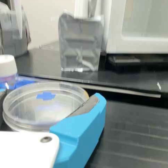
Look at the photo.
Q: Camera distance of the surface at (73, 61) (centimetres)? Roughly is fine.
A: Approximately 36 centimetres.
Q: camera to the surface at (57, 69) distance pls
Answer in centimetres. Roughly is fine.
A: Approximately 38 centimetres.
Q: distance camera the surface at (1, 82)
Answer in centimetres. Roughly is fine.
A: Approximately 28 centimetres.
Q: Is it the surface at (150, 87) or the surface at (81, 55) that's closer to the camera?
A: The surface at (150, 87).
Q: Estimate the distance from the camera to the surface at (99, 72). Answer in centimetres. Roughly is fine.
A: Approximately 36 centimetres.
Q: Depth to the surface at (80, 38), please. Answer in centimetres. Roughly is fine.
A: Approximately 33 centimetres.
